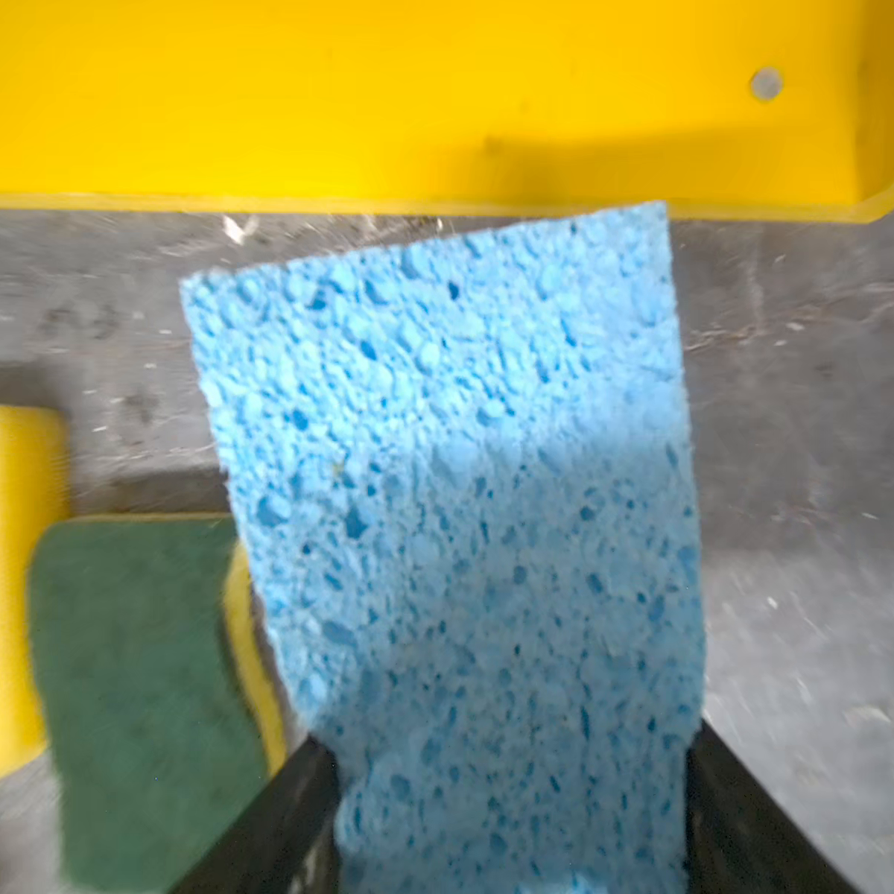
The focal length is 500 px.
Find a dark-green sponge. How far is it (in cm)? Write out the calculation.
Pixel: (156, 749)
Endpoints: (45, 714), (238, 688)
Size in pixels = √((238 − 45)² + (714 − 688)²) = 195 px
Physical size ≈ 6.5 cm
Distance = focal length × physical size ÷ size in pixels = 500 × 6.5 ÷ 195 = 16.7 cm
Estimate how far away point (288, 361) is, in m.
0.08
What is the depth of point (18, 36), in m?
0.17
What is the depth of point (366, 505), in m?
0.08
